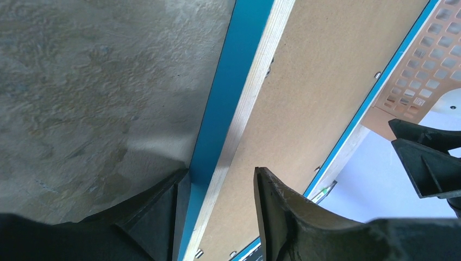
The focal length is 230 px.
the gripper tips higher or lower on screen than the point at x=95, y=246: higher
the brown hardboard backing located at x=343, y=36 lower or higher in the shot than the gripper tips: higher
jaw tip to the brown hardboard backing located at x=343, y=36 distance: 5.9 inches
